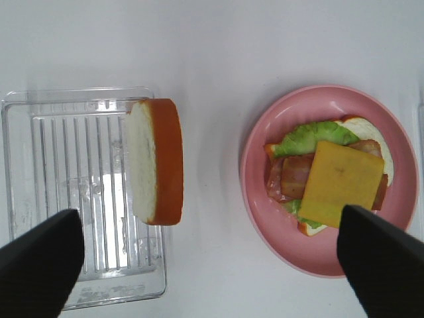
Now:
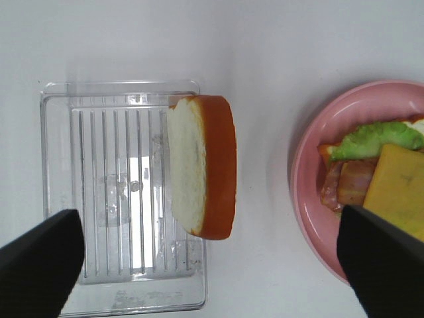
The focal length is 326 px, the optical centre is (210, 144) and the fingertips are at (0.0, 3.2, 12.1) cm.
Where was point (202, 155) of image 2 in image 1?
[152, 149]
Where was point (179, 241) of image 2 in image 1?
[141, 239]
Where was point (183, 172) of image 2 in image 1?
[139, 169]
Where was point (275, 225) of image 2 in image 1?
[229, 219]
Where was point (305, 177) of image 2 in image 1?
[253, 174]
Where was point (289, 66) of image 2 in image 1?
[236, 74]
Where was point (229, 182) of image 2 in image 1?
[176, 172]
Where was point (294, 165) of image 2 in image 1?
[242, 162]
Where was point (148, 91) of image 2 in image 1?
[106, 97]
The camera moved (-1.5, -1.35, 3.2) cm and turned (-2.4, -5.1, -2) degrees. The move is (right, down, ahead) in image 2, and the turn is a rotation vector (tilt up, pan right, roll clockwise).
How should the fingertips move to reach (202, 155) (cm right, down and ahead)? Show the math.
In image 1: (152, 149)
Lens distortion: small
With the camera's turn undone = (152, 149) rotated by (2.4, 5.1, 2) degrees = (182, 134)
Shift in y = 134 - 155 = -21 px
Pixels from centre = 134 - 144 = -10 px
Depth = (focal length · move down - pixels from centre · move ahead) / shift = (326 · (-1.35) - (-10) · 3.2) / (-21) = (-440.1 - (-32)) / (-21) = -408.1 / (-21) = 19.4 cm
Right of the camera = (x - centre x) · depth / focal length = (202 - 210) · 19.4 / 326 = -0.5 cm
Down from the camera = (y - centre y) · depth / focal length = (155 - 144) · 19.4 / 326 = 0.7 cm
From the fingertips = (right, down, depth) - fingertips = (-0.5, 0.7, 19.4) - (0.0, 3.2, 12.1) = (-0.5, -2.5, 7.3) cm
If I closed now, would that point be between the fingertips? no
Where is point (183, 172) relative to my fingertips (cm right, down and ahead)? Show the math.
In image 1: (139, 169)
Lens distortion: small
With the camera's turn undone = (139, 169) rotated by (2.4, 5.1, 2) degrees = (168, 153)
Shift in y = 153 - 172 = -19 px
Pixels from centre = 153 - 144 = 9 px
Depth = (focal length · move down - pixels from centre · move ahead) / shift = (326 · (-1.35) - 9 · 3.2) / (-19) = (-440.1 - 28.8) / (-19) = -468.9 / (-19) = 24.7 cm
Right of the camera = (x - centre x) · depth / focal length = (183 - 210) · 24.7 / 326 = -2.0 cm
Down from the camera = (y - centre y) · depth / focal length = (172 - 144) · 24.7 / 326 = 2.1 cm
From the fingertips = (right, down, depth) - fingertips = (-2.0, 2.1, 24.7) - (0.0, 3.2, 12.1) = (-2.0, -1.1, 12.6) cm
If I closed now, would that point be between the fingertips? no
